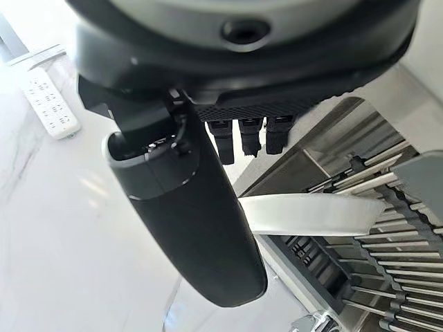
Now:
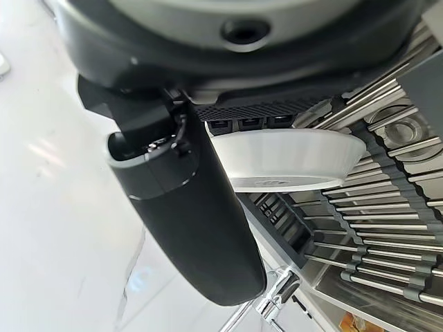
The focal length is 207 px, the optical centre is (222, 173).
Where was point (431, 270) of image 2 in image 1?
out of view
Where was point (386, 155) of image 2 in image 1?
[408, 208]
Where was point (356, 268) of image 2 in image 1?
[395, 316]
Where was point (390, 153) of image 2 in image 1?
[412, 207]
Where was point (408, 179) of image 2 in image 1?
[433, 231]
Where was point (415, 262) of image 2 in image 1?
out of view
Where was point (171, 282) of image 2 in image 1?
[205, 320]
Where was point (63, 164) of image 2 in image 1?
[115, 204]
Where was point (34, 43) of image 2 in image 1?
hidden
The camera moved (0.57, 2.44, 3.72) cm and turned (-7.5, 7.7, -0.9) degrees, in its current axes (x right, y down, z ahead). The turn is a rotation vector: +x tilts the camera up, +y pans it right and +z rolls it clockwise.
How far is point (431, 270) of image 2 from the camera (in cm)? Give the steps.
In image 1: out of view, so can't triangulate
Depth by eye ≈ 19.3 cm
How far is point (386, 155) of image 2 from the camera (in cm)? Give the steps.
In image 1: (408, 208)
Lens distortion: small
Without the rotation = (408, 208) rotated by (7.5, -7.7, 0.9) degrees = (361, 181)
Disparity in y = 181 - 155 = 26 px
Pixels from centre = 181 - 173 = 8 px
Depth = (focal length × move down - pixels from centre × move ahead) / disparity = (207 × 2.44 - 8 × 3.72) / 26 = (505.08 - 29.76) / 26 = 475.32 / 26 = 18.3 cm
